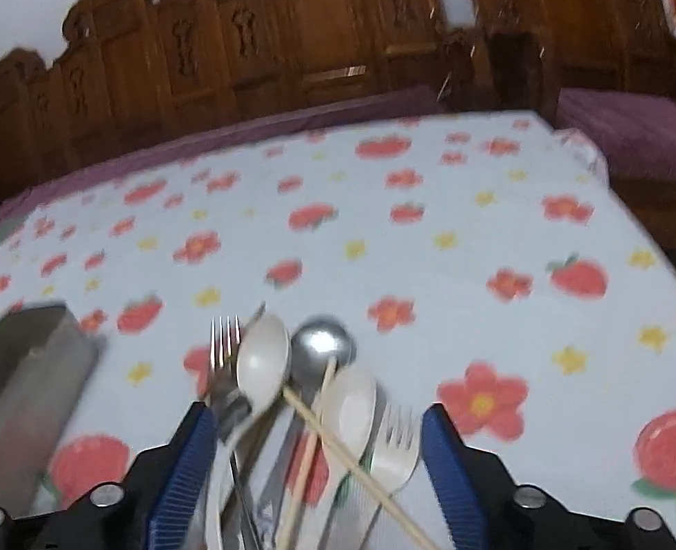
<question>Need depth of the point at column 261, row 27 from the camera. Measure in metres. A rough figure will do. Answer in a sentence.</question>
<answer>Looking through the camera, the point at column 261, row 27 is about 1.16 metres away.</answer>
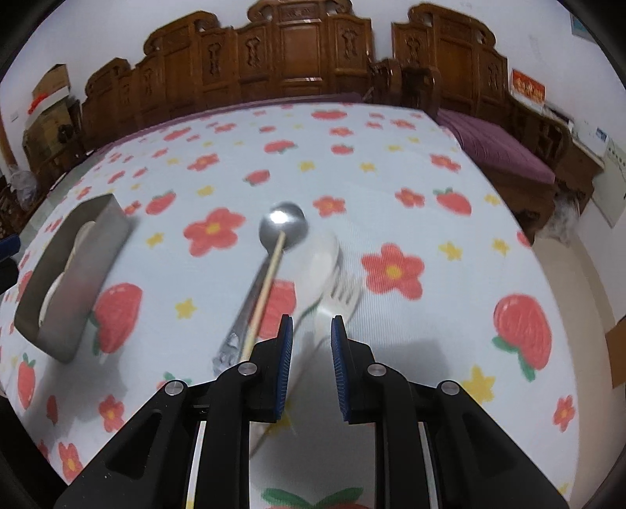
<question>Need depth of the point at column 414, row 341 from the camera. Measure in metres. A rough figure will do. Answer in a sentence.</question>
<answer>Looking through the camera, the point at column 414, row 341 is about 0.15 metres away.</answer>
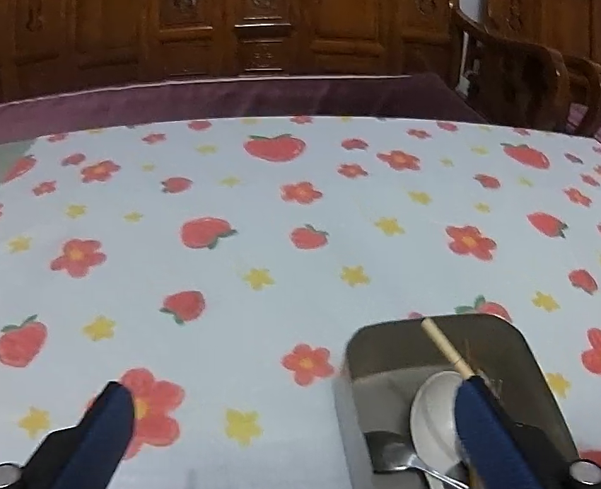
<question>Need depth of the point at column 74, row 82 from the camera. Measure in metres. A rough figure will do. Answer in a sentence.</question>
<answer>Looking through the camera, the point at column 74, row 82 is about 1.13 metres away.</answer>
